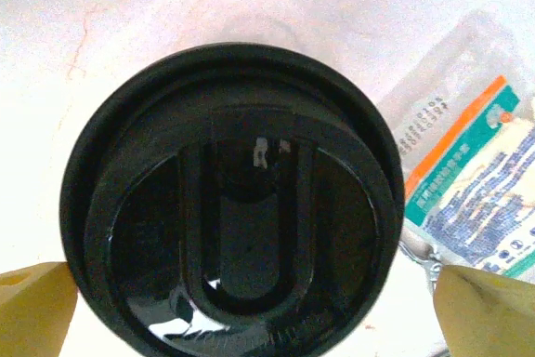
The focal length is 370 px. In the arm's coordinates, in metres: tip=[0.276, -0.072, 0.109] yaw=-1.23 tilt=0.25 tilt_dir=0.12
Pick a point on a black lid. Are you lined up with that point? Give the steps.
Black lid: at (235, 208)
Spot straight below the gripper: (257, 282)
Offset right in the image ≈ -0.005 m
Offset up in the image ≈ 0.021 m
Image right, in the arm's axes = (cos(yaw), sin(yaw)) = (cos(-1.23), sin(-1.23)) = (0.334, -0.942)
Image up, in the arm's axes = (-sin(yaw), cos(yaw)) = (0.942, 0.334)
Move = offset right × image right + offset up × image up = -0.005 × (0.334, -0.942) + 0.021 × (0.942, 0.334) = (0.018, 0.012) m
Target = tip + move = (0.276, -0.072) + (0.018, 0.012) = (0.294, -0.060) m
Distance to move = √(0.018² + 0.012²) = 0.022 m
Lined up (within 0.02 m)? 0.022 ≥ 0.02, so no
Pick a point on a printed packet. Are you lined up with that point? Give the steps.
Printed packet: at (482, 179)
Spot straight below the gripper: (257, 282)
Offset right in the image ≈ 0.123 m
Offset up in the image ≈ -0.001 m
Image right, in the arm's axes = (cos(yaw), sin(yaw)) = (cos(-1.23), sin(-1.23)) = (0.334, -0.942)
Image up, in the arm's axes = (-sin(yaw), cos(yaw)) = (0.942, 0.334)
Move = offset right × image right + offset up × image up = 0.123 × (0.334, -0.942) + (-0.001) × (0.942, 0.334) = (0.040, -0.116) m
Target = tip + move = (0.276, -0.072) + (0.040, -0.116) = (0.316, -0.188) m
Distance to move = √(0.040² + (-0.116)²) = 0.123 m
Lined up (within 0.02 m)? 0.123 ≥ 0.02, so no
